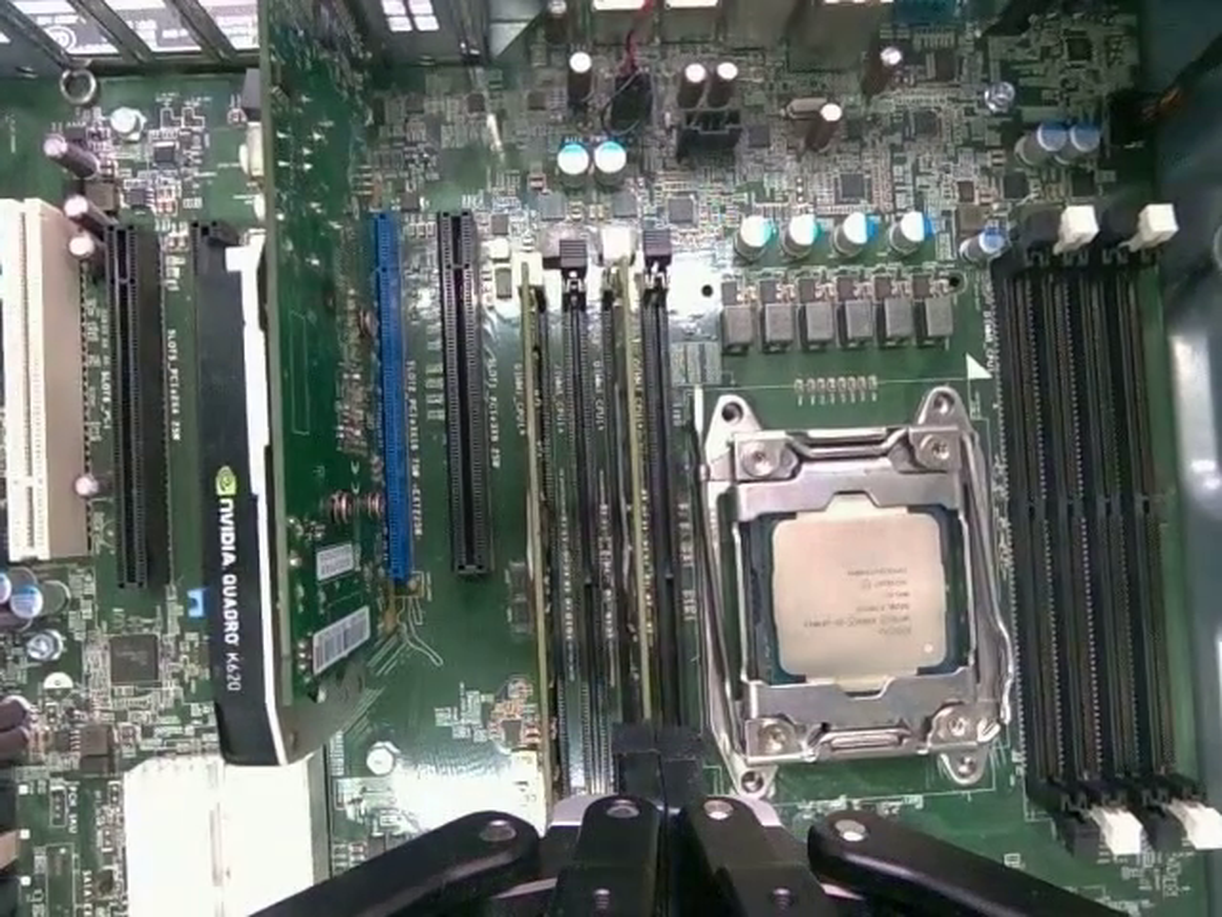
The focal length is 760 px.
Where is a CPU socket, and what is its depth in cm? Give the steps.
Location: (854, 625)
Opposite edges: (850, 430), (861, 756)
Size in pixels = √((861 − 850)² + (756 − 430)²) = 326 px
Real size ≈ 8.3 cm
Distance from the camera = focal length × real size ÷ size in pixels = 760 × 8.3 ÷ 326 = 19.3 cm
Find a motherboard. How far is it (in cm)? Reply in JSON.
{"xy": [680, 367], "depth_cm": 19.6}
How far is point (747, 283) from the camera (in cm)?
19.8
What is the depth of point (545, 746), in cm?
18.1
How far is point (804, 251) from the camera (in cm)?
19.4
